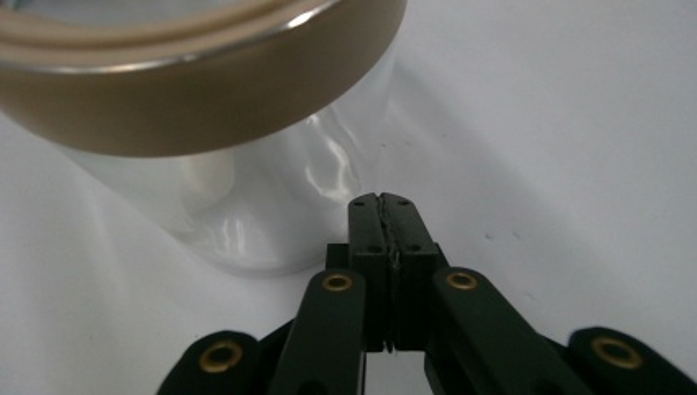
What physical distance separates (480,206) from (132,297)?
126mm

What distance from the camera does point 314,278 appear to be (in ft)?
0.233

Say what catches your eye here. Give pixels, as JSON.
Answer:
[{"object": "jar", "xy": [247, 198]}]

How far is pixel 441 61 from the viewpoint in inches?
6.51

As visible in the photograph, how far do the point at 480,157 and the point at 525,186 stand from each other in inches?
0.79

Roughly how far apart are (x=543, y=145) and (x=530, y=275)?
0.056 m

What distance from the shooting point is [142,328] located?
11.4cm

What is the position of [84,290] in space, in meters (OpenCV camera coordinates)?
(-0.088, 0.031, 0.119)

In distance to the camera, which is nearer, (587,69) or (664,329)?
(664,329)

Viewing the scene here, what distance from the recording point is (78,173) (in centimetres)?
13.7

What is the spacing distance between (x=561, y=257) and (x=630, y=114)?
0.259 feet

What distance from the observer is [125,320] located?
11.5 cm

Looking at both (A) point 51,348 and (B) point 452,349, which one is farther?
(A) point 51,348

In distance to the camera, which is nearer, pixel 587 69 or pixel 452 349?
pixel 452 349

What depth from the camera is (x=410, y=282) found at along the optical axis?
0.246 ft

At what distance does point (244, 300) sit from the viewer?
0.119 metres

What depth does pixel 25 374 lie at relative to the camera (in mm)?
108

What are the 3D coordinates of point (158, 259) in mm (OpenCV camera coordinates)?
(-66, 22, 124)
